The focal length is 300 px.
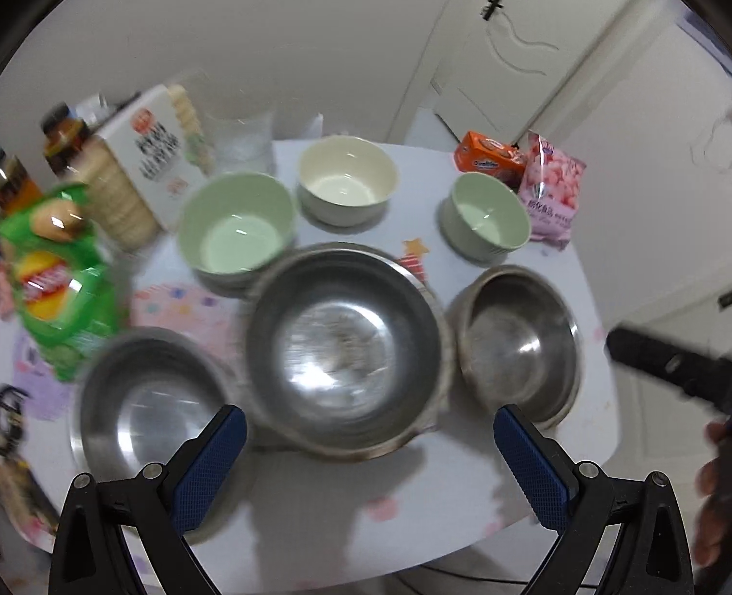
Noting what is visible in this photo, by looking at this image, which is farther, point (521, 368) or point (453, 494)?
point (521, 368)

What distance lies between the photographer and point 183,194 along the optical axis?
285 millimetres

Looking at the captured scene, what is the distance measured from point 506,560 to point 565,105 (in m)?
1.975

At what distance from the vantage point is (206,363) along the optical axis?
203 mm

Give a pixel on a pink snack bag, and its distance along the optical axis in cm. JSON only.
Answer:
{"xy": [554, 189], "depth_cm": 35.5}

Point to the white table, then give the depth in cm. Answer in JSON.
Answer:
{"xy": [438, 504], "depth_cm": 24.4}

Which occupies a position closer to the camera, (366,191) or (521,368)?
(521,368)

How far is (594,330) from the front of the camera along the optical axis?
0.384 meters

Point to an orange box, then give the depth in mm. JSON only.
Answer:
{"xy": [491, 158], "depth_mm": 396}

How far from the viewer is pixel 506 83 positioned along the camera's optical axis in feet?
3.724

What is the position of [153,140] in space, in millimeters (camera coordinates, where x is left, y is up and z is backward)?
(211, 163, -212)

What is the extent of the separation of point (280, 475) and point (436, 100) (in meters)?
2.421

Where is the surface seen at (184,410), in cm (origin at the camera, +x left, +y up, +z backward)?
(17.1, -10.2, -22.7)

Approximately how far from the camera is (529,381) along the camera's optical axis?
314 mm

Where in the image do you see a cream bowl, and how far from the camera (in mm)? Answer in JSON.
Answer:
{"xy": [348, 180], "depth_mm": 370}

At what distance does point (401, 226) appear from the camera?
0.359 metres

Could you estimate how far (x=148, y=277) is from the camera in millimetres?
265

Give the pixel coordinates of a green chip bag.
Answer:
[60,276]

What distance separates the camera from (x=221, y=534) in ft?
0.617

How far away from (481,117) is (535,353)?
1.617 m

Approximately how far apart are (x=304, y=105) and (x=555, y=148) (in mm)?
815

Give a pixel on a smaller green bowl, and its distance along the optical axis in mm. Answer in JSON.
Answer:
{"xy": [486, 216], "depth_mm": 395}

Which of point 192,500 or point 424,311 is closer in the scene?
point 192,500
